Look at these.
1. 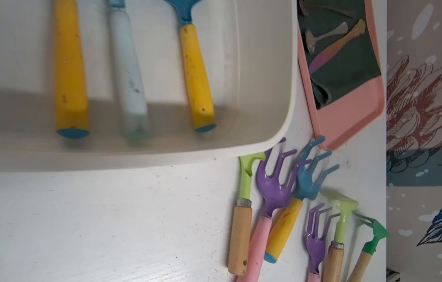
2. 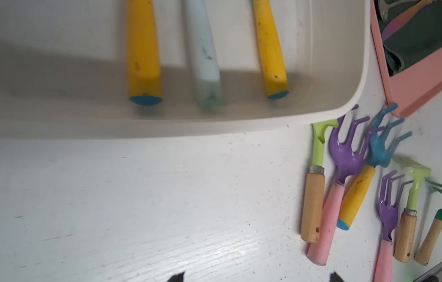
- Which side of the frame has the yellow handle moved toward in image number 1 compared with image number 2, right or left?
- Left.
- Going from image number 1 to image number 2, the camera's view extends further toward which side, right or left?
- Left.
